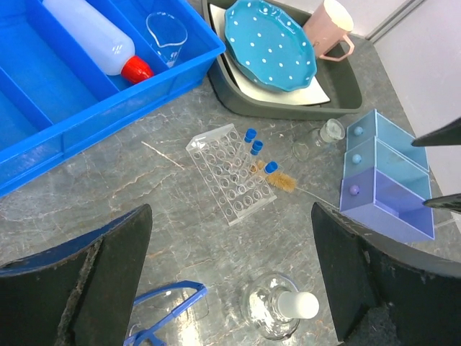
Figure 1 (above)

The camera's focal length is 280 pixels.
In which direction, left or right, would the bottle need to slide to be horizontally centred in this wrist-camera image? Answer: Left.
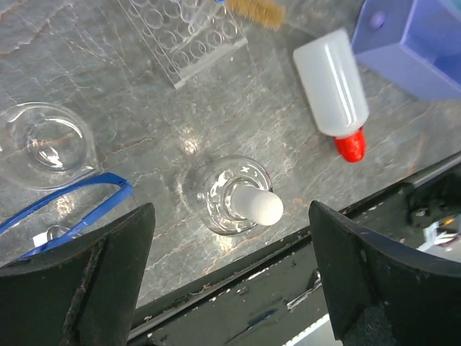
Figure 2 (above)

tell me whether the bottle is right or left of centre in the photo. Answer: Right.
